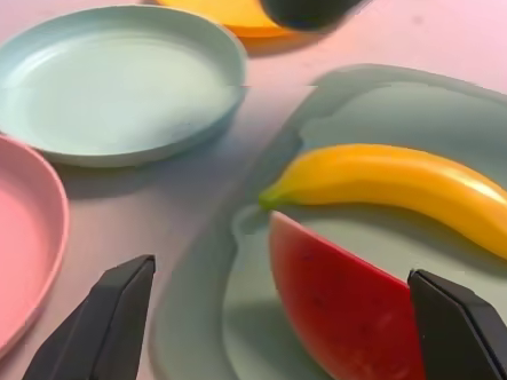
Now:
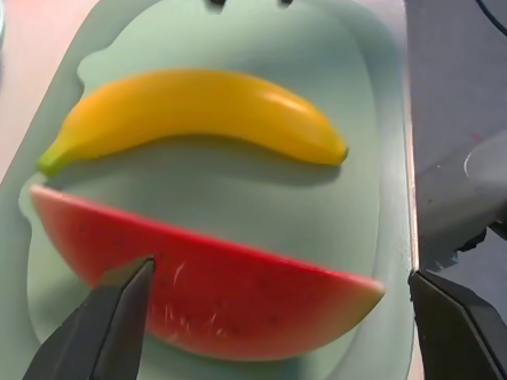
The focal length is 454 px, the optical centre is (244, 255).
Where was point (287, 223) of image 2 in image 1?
hidden
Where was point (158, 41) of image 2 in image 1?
[374, 120]
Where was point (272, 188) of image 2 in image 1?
[464, 274]
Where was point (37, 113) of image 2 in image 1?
[260, 157]
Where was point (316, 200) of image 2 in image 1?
out of view
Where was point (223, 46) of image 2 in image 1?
[434, 136]
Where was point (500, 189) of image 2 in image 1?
out of view
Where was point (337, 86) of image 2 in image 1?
out of view
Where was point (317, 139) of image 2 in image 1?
out of view
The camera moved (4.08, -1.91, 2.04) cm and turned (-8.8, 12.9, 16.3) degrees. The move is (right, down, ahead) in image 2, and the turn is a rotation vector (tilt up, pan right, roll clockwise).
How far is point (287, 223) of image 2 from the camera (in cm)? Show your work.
In image 1: hidden, so can't triangulate
Depth by eye ~ 23.3 cm
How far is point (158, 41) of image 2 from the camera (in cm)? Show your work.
In image 1: (374, 120)
Lens distortion: small
Corrected for the turn = (374, 120) rotated by (8.8, -12.9, -16.3) degrees = (220, 27)
Shift in x = 220 - 158 = 62 px
Pixels from centre = 220 - 244 = -24 px
Depth = (focal length * move right - pixels from centre * move ahead) / shift = (454 * 4.08 - (-24) * 2.04) / 62 = (1852.32 - (-48.96)) / 62 = 1901.28 / 62 = 30.7 cm
